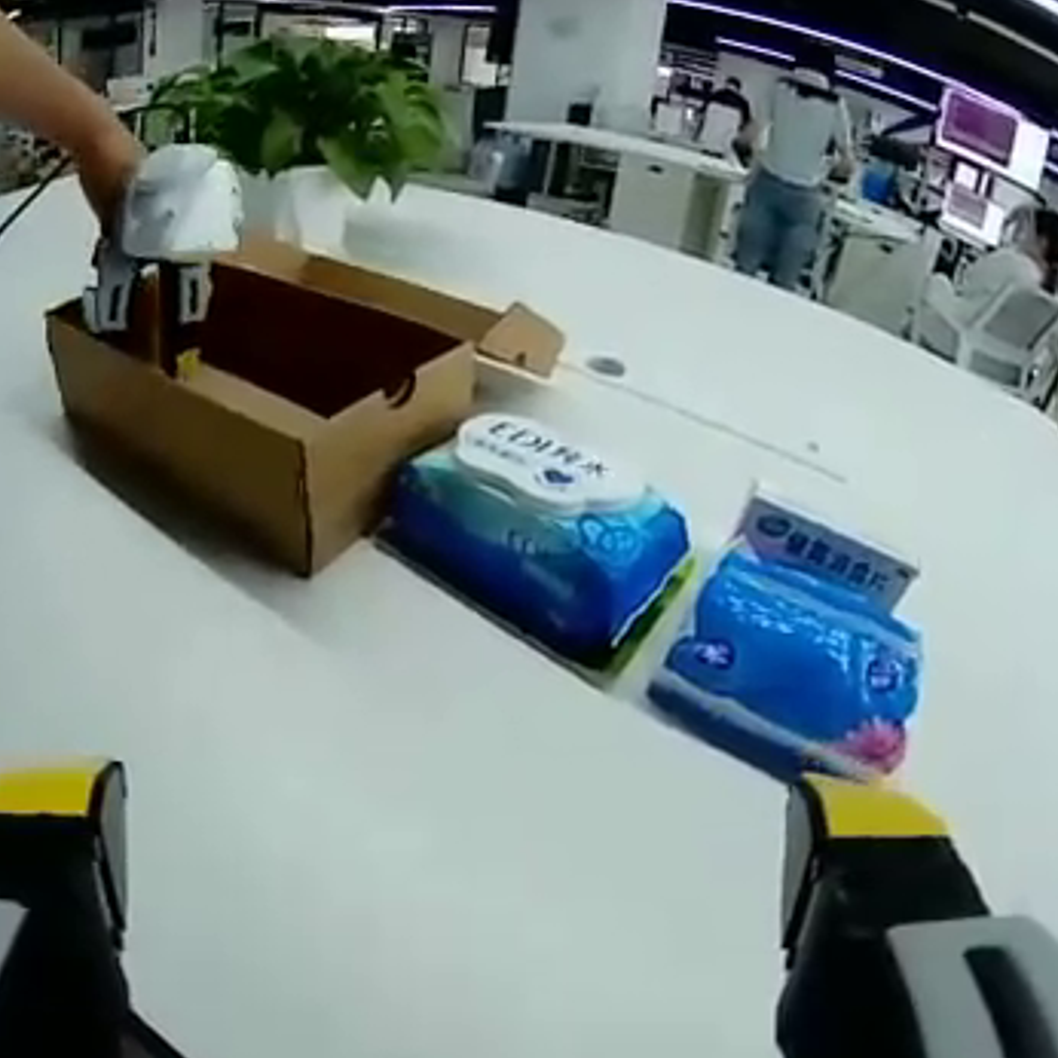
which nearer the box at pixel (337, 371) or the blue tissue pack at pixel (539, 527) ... blue tissue pack
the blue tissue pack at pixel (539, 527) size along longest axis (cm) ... 15
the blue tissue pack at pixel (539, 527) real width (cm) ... 10
